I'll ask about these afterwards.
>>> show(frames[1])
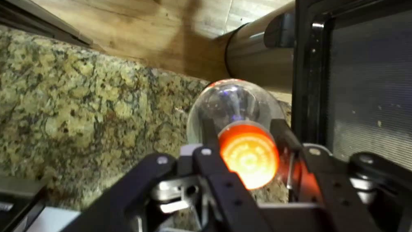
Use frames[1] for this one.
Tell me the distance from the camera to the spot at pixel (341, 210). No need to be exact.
Roughly 3 inches from the viewpoint.
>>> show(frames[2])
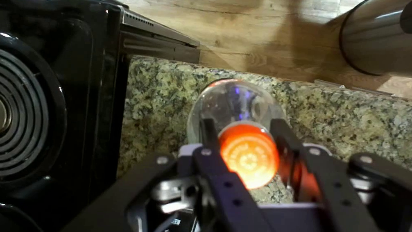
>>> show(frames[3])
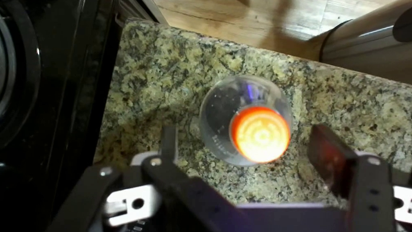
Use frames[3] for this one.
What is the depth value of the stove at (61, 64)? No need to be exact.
It's 13 inches away.
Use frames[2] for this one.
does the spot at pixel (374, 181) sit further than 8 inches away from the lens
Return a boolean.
false
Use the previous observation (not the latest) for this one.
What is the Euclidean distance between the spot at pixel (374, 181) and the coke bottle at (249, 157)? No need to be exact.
Around 2 inches, point to point.
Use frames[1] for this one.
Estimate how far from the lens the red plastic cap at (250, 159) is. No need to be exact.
Close to 6 inches.
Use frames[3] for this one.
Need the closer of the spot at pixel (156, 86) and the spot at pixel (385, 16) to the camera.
Closer: the spot at pixel (156, 86)
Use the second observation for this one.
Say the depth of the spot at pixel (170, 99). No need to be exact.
18 inches.
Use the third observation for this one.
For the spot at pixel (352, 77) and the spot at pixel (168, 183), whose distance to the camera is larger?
I'd go with the spot at pixel (352, 77).
